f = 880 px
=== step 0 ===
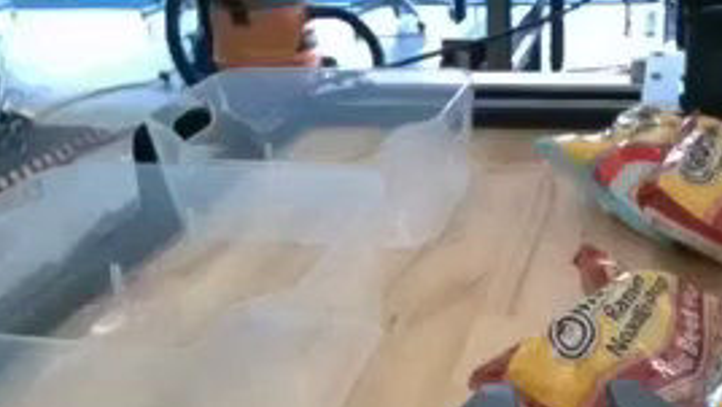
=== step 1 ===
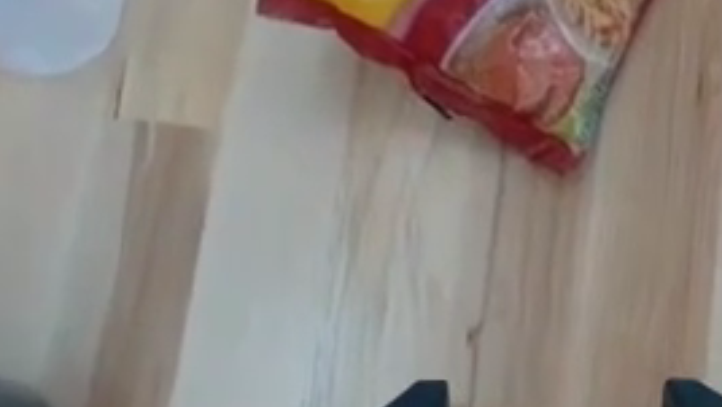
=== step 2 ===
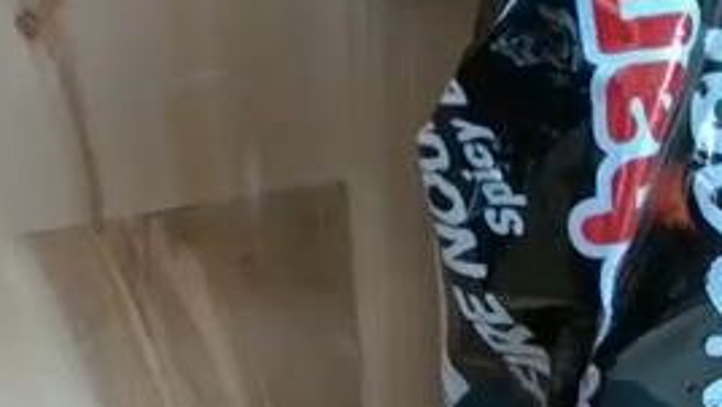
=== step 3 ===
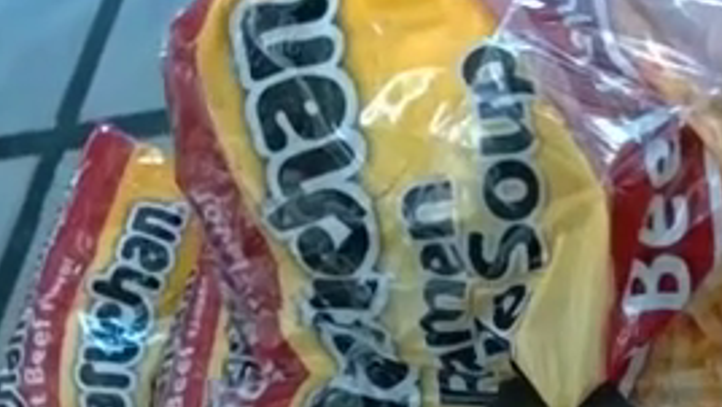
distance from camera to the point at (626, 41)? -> ~10.7 centimeters
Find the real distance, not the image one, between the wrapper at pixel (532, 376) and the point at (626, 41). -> ~4.3 centimeters
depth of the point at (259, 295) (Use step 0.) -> ~50.6 centimeters
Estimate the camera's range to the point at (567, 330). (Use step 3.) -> ~9.7 centimeters
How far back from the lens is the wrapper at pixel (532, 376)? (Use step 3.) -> ~9.8 centimeters
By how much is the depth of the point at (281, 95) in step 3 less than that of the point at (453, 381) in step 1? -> 17.2 centimeters
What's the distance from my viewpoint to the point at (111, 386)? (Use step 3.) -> ~21.2 centimeters
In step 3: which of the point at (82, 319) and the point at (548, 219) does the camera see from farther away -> the point at (82, 319)
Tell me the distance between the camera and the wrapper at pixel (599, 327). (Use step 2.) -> ~9.3 centimeters
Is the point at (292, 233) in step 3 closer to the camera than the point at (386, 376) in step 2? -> yes
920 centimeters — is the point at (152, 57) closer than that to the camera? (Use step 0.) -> yes
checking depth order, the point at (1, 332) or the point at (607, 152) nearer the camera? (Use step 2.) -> the point at (607, 152)
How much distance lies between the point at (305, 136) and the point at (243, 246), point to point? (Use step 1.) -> ~4.4 centimeters
